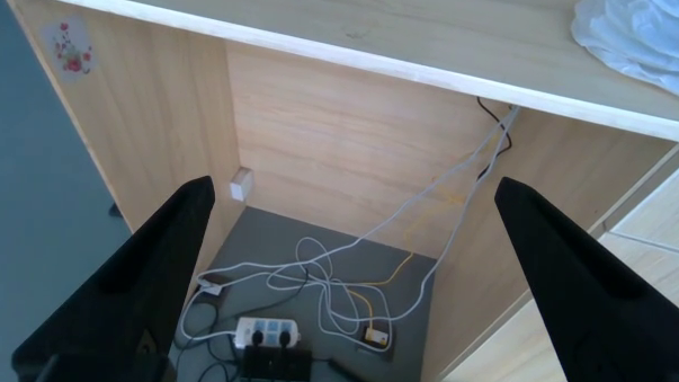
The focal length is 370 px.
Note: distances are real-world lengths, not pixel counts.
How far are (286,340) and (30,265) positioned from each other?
0.818m

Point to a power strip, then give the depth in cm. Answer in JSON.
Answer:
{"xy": [268, 331], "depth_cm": 102.6}

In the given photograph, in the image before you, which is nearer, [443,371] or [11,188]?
[443,371]

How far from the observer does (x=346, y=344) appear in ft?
3.465

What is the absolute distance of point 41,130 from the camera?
56.48 inches

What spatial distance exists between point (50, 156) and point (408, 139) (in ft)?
4.333

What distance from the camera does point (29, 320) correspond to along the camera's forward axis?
1.000 meters

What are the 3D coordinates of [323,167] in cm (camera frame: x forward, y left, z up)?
(109.7, 4.6, 6.8)

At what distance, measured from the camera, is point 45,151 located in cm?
137.5

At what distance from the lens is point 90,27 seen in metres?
0.541

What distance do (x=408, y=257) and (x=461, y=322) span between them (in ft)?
1.372

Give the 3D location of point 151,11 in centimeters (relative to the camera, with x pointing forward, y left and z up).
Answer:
(38.8, 19.6, 18.7)

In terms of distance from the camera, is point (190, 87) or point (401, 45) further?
point (190, 87)

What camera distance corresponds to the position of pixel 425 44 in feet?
1.256

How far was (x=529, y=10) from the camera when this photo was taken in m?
0.469

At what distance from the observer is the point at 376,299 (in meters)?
1.142

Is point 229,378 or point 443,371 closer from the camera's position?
point 443,371

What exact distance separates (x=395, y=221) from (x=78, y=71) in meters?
0.891
